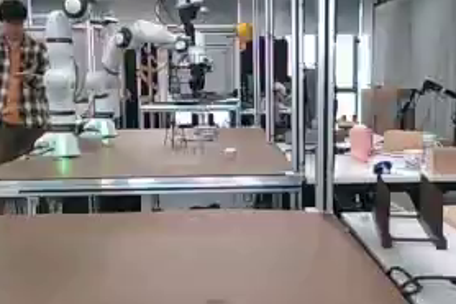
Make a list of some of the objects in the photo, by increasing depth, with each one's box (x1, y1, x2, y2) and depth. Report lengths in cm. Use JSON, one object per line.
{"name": "black metal stand", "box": [372, 163, 448, 250], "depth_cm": 145.8}
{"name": "pink bottle", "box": [349, 125, 374, 161], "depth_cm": 283.8}
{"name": "cardboard box", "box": [359, 85, 410, 135], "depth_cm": 576.8}

